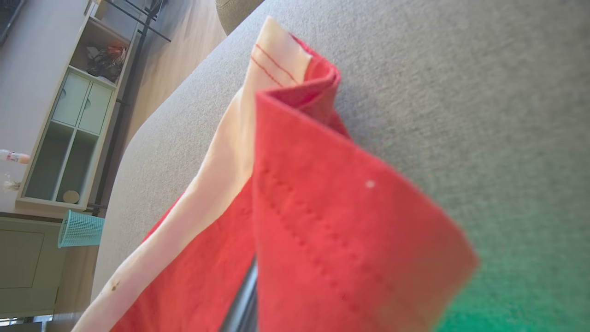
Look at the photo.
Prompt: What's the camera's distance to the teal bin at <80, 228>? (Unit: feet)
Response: Looks like 4.6 feet.

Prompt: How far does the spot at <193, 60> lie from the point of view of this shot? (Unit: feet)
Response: That's 4.3 feet.

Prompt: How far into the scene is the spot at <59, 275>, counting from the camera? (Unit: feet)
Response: Maybe 7.0 feet.

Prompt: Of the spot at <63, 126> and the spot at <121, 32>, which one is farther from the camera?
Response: The spot at <121, 32>.

